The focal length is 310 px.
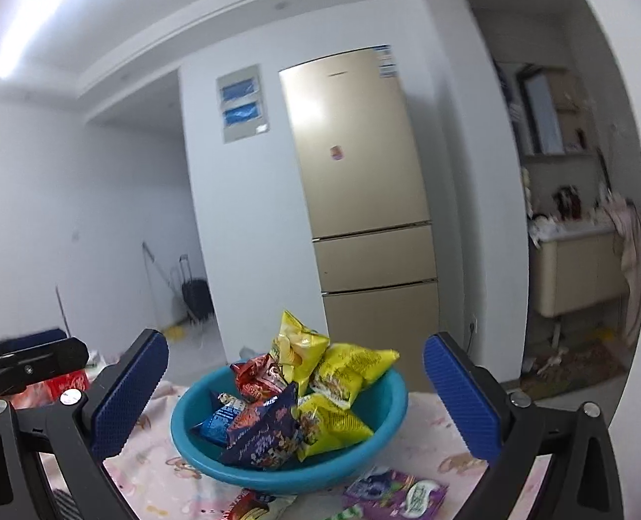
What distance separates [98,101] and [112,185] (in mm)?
900

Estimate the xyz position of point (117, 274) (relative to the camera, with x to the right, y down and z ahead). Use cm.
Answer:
(-199.3, 17.3, 252.8)

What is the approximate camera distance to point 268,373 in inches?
18.82

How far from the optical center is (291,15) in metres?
1.577

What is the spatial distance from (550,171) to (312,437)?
1.951 meters

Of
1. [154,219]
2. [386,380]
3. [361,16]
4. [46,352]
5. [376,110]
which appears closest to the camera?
[46,352]

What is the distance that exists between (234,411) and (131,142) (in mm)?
3408

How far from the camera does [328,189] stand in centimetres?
128.3

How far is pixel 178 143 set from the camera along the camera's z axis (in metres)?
3.500

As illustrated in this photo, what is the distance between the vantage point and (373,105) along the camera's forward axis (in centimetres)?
116.5

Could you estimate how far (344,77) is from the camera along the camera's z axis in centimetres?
116.3

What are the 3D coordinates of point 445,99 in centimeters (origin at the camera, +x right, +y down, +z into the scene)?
(67.8, -82.7, 134.7)

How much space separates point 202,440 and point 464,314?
177.2cm

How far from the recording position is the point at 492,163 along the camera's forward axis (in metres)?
1.170

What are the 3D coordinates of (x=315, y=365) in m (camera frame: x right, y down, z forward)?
(-0.005, 0.166, 0.461)

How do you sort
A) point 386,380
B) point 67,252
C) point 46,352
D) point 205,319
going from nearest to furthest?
1. point 46,352
2. point 386,380
3. point 67,252
4. point 205,319

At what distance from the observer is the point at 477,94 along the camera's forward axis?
1117 millimetres

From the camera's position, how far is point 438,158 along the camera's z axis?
1634 millimetres

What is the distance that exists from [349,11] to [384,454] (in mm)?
2243

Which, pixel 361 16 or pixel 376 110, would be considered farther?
pixel 361 16

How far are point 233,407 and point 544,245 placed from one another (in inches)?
57.60

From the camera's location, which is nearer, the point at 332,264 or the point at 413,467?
the point at 413,467

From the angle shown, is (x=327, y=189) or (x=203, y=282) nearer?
(x=327, y=189)
